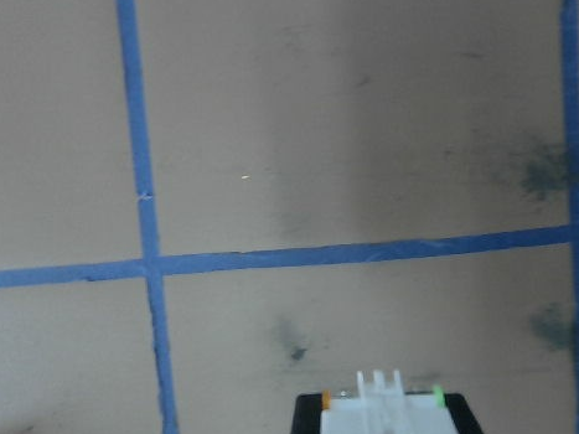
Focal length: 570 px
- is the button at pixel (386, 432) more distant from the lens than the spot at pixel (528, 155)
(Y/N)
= N
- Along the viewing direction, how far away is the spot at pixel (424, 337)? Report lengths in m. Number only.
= 0.325
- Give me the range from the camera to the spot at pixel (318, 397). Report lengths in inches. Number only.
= 5.9
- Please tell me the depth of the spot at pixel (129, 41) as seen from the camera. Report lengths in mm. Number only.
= 325
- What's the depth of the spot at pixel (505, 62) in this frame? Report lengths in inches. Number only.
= 12.0
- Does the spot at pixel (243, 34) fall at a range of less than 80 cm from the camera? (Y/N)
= Y
